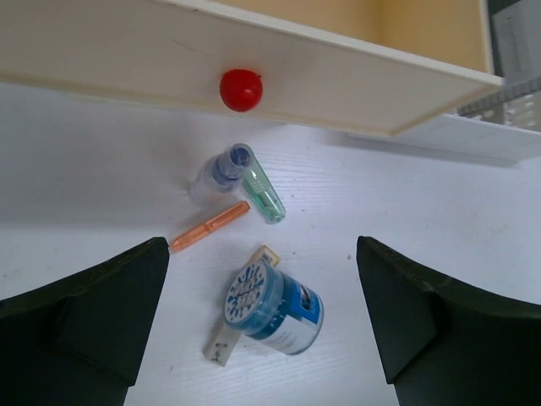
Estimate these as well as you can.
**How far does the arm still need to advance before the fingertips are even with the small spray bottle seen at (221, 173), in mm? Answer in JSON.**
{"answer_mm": 86}

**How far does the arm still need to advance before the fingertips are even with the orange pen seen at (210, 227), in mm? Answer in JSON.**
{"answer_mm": 102}

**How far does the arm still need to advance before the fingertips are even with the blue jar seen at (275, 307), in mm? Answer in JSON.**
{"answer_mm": 26}

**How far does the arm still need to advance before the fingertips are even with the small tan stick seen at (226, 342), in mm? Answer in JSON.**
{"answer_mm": 17}

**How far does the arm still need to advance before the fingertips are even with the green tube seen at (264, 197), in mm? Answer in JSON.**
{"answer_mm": 146}

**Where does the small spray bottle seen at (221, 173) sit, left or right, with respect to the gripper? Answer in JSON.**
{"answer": "left"}

